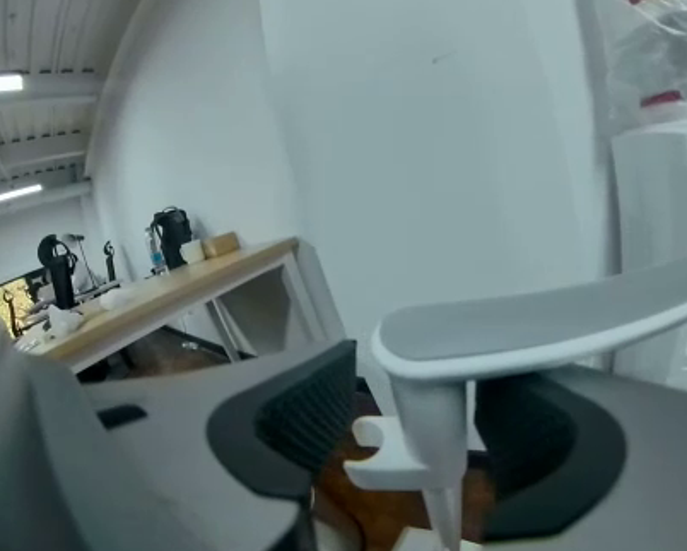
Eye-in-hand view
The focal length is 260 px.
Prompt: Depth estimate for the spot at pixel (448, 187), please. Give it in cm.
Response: approx. 37.8 cm

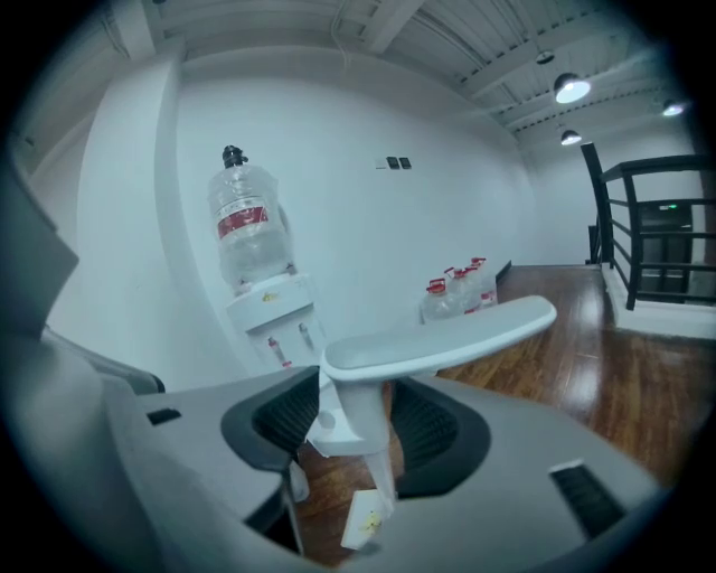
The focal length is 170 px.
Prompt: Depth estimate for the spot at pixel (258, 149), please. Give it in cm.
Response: approx. 68.9 cm

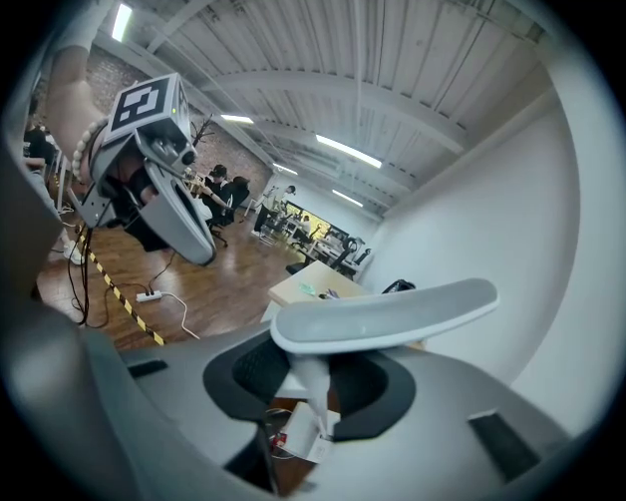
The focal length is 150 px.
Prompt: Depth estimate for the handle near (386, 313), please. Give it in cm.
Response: approx. 6.2 cm

